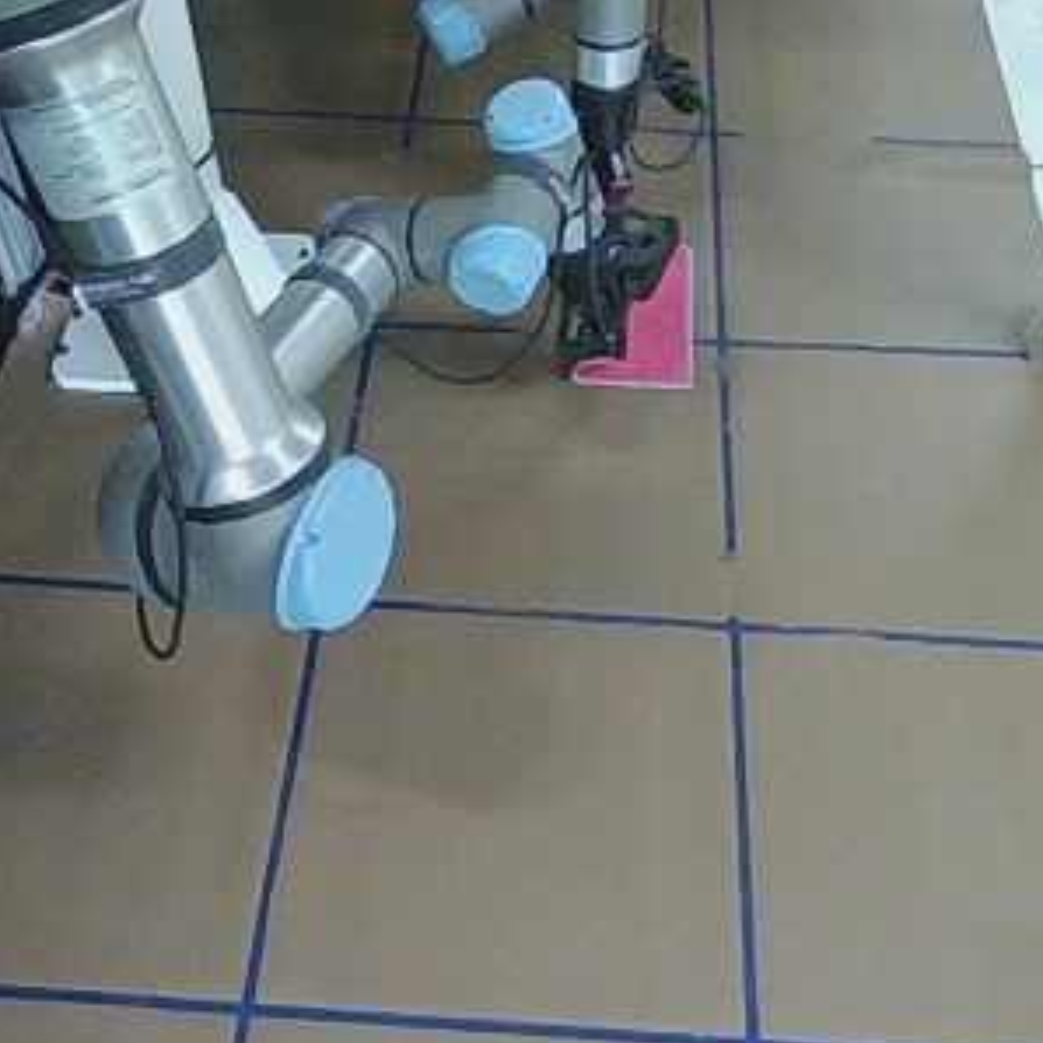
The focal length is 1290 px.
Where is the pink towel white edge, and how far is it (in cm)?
(659, 355), 143.5 cm
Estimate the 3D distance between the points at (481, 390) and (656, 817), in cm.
54.5
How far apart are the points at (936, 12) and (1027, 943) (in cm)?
143.4
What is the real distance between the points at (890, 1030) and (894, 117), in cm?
125.0
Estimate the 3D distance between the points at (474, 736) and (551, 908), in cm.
17.9
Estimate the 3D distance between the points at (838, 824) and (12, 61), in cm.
84.9
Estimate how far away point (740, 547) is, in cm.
129.8
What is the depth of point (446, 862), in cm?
109.5
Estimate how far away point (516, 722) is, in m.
1.176
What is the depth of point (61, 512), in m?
1.316
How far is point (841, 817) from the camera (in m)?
1.124
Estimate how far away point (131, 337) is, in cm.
74.6
